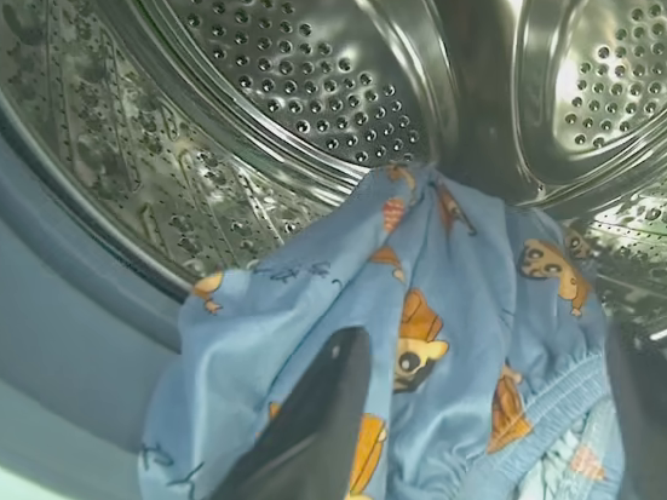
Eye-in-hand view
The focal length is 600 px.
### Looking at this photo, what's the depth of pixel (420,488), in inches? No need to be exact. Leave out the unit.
7

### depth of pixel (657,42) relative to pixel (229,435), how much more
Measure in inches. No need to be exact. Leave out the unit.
8

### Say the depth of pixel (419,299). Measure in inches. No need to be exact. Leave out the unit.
8

